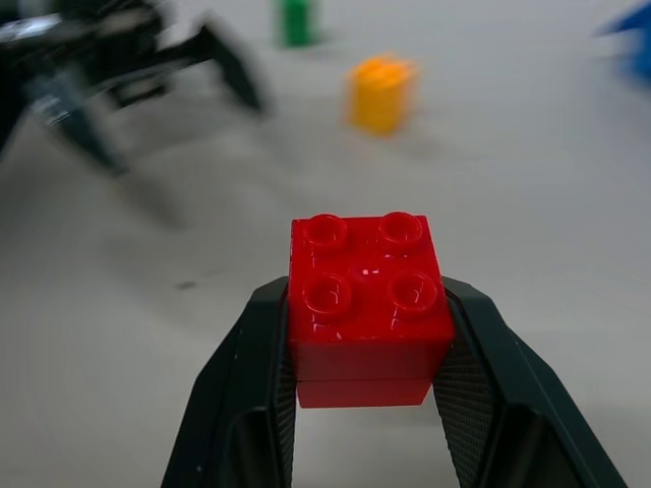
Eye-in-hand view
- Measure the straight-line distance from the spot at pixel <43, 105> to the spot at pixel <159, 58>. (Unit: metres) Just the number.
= 0.07
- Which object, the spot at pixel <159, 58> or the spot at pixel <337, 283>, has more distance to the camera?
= spot at pixel <159, 58>
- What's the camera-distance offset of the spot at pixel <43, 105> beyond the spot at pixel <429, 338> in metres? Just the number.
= 0.10
